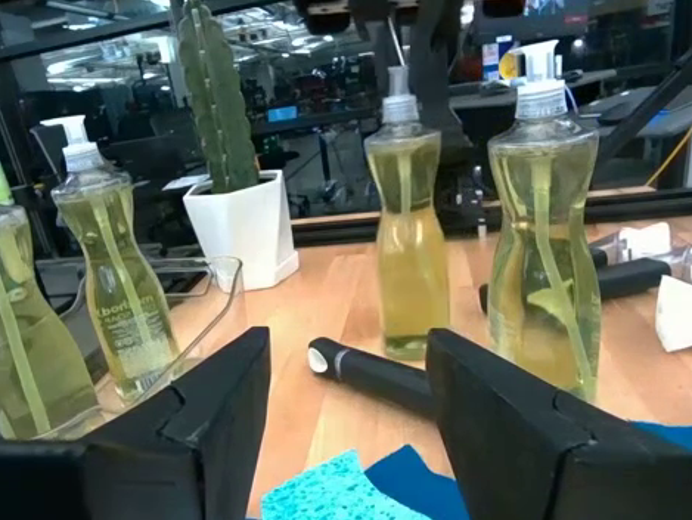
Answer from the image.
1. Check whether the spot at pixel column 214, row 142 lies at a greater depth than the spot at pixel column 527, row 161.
Yes.
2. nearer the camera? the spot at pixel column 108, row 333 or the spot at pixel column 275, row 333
spot at pixel column 108, row 333
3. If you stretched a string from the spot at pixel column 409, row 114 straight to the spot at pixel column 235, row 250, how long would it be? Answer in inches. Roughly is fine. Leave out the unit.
13
